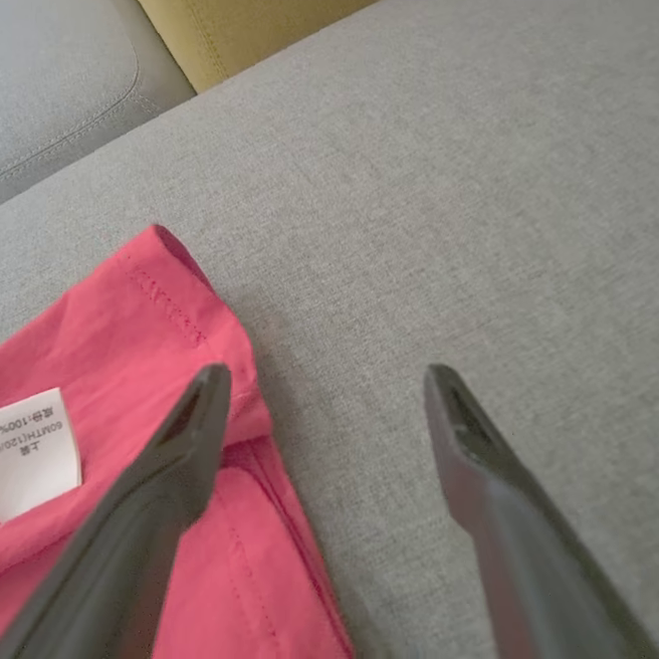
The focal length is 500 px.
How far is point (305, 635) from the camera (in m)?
0.118
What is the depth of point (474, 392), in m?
0.144
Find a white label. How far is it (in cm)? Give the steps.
Position in the image: (26, 451)
Endpoints: (11, 403), (45, 501)
Apparent span = sqrt((45 - 11)**2 + (501 - 403)**2) = 104 px
Real span ~ 3.1 cm
Depth = focal length * real span / apparent span = 500 * 3.1 / 104 = 14.9 cm
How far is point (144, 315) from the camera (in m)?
0.164
